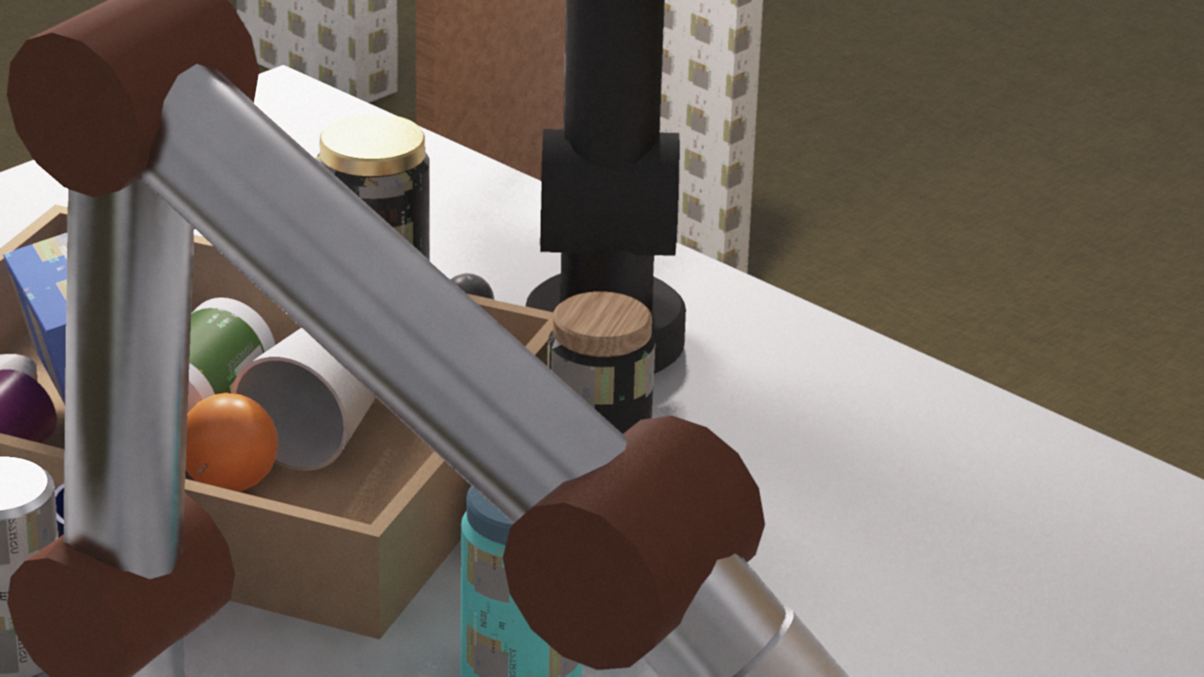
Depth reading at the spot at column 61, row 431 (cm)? 206
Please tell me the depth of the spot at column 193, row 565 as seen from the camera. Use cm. 167
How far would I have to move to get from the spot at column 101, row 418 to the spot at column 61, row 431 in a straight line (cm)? 49
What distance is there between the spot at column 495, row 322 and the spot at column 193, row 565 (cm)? 32
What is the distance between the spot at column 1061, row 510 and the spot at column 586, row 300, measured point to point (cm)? 34
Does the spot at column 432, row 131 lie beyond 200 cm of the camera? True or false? True.
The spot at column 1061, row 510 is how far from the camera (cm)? 201
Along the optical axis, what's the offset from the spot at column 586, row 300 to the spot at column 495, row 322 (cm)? -57
